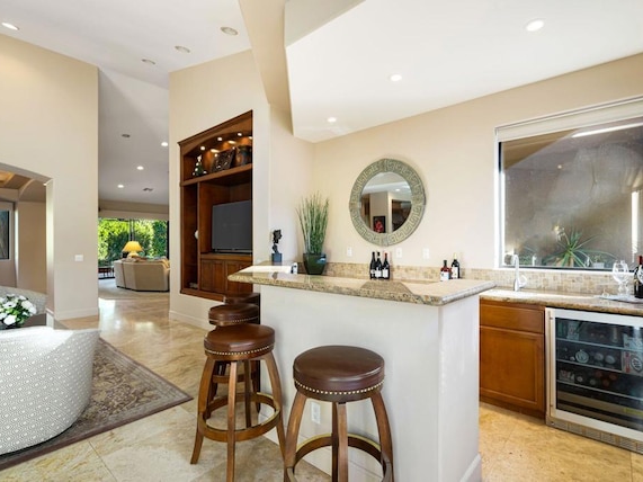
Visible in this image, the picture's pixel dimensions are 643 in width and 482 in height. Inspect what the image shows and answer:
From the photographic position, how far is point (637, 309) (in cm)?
198

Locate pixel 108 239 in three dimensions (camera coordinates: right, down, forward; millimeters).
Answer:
(-8505, -67, 13338)

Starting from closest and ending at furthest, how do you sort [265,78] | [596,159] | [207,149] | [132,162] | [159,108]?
[596,159] → [265,78] → [207,149] → [159,108] → [132,162]

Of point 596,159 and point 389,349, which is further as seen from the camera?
point 596,159

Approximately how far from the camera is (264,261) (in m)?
3.90

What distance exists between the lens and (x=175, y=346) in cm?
412

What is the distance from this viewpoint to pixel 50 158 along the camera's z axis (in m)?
5.42

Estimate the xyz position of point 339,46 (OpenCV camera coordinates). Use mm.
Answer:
(122, -1285, 2162)

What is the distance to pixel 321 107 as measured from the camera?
327cm

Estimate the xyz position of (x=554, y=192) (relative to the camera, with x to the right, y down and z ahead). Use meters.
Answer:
(2.08, -0.44, 2.85)

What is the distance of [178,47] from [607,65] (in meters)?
4.92

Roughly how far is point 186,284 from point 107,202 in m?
8.88

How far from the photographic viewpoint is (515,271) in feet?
9.30

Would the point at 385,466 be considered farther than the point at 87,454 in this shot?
No

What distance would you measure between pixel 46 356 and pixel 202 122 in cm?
389

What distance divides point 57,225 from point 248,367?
5.22 m

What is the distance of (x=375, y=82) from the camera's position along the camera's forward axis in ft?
8.87

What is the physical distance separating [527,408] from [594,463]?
0.49m

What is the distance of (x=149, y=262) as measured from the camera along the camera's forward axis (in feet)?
28.2

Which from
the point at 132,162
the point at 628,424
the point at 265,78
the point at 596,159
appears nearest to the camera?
the point at 628,424

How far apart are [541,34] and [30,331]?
12.1ft

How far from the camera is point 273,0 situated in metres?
2.27

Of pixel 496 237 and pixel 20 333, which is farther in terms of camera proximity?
pixel 496 237
